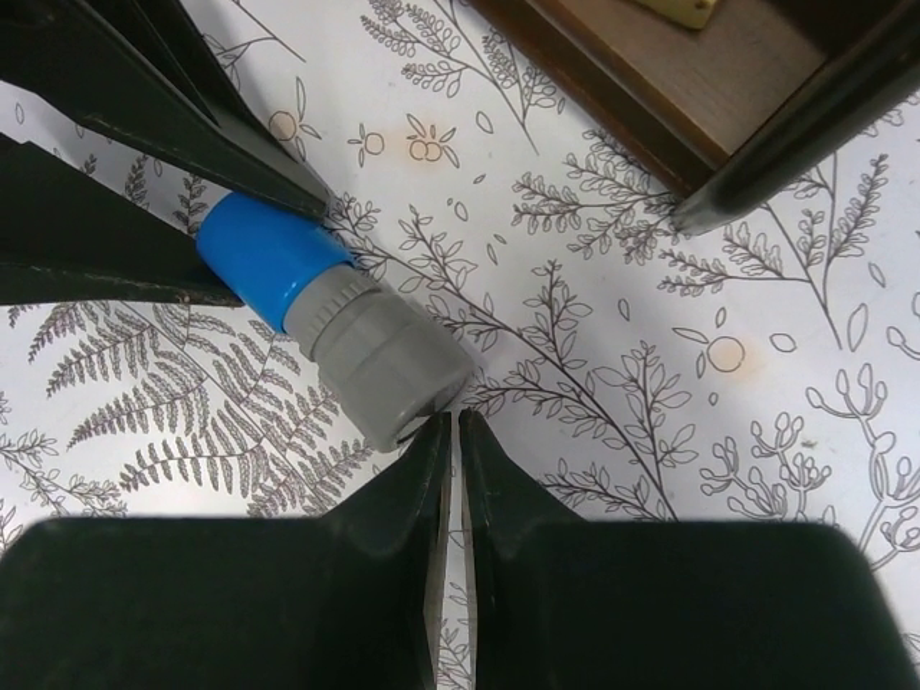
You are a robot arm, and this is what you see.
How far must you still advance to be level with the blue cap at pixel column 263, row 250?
Estimated 2.4 cm.

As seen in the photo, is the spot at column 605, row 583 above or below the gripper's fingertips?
In the photo, the spot at column 605, row 583 is below the gripper's fingertips.

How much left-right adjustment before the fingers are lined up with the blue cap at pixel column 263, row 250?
4.6 cm to the left to line up with the blue cap at pixel column 263, row 250.

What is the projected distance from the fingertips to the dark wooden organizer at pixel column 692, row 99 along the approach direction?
1.5 cm more.

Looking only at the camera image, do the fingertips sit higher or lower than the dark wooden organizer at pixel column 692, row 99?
The fingertips are lower in the camera image.

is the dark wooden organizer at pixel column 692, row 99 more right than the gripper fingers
yes

